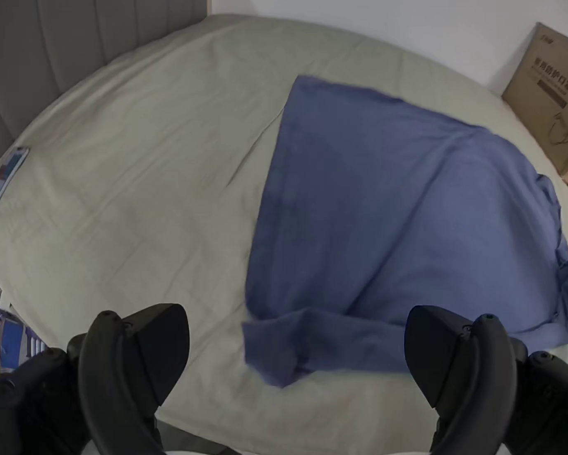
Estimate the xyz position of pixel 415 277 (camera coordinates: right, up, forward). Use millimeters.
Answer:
(125, -51, 201)

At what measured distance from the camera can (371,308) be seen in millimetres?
185

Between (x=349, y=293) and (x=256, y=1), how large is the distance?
1.163 m

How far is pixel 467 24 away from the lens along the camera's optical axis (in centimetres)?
52.3

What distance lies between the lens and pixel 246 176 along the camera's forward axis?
24.6 centimetres

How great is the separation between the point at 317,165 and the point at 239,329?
19.3 cm

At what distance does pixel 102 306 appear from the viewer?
6.25 inches

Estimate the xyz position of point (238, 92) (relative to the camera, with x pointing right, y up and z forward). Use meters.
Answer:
(-0.077, 0.218, 0.337)

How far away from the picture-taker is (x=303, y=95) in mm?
350

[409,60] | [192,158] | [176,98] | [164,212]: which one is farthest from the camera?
[409,60]

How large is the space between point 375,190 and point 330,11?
37.76 inches

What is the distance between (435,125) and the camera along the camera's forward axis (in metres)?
0.362

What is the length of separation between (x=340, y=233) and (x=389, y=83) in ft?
1.452

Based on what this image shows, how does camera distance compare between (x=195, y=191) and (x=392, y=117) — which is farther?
(x=392, y=117)

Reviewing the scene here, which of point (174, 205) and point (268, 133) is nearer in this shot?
point (174, 205)

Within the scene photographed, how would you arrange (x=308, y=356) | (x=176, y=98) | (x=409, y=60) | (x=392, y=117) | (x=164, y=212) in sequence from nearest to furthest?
(x=308, y=356)
(x=164, y=212)
(x=176, y=98)
(x=392, y=117)
(x=409, y=60)

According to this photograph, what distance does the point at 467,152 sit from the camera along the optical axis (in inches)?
13.06

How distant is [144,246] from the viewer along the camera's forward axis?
193mm

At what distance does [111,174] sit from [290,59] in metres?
0.440

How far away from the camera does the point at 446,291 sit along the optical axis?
19.4cm

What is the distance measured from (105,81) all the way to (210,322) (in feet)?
1.740

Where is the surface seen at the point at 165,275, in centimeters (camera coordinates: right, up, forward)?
(-10.0, -4.3, 18.2)
